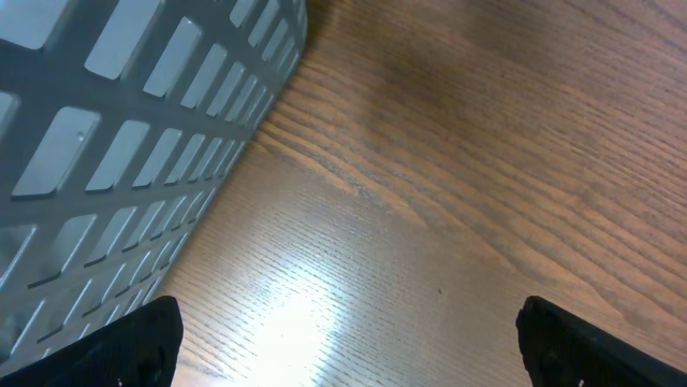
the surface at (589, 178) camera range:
26.0 cm
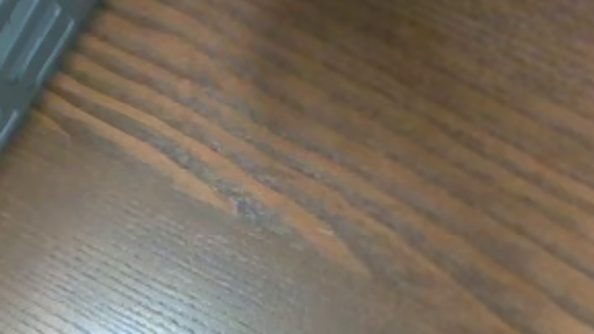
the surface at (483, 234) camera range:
27.6 cm
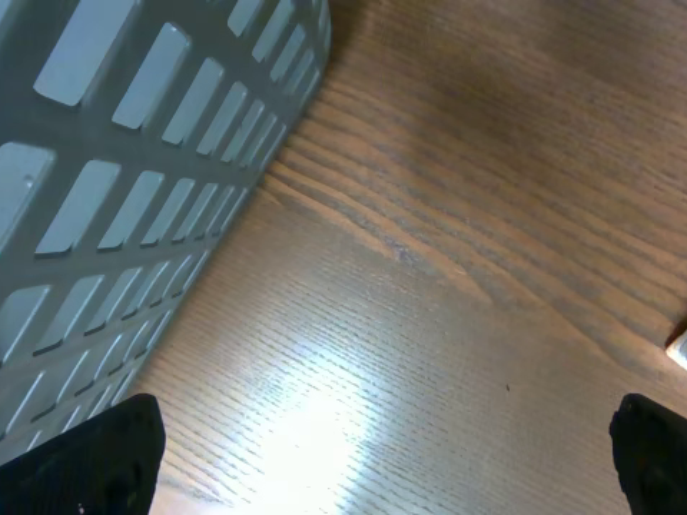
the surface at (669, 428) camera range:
7.1 cm
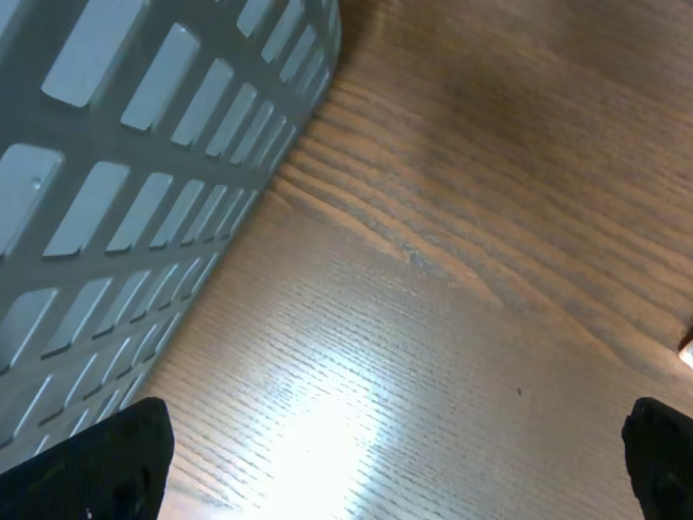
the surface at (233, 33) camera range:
14.6 cm
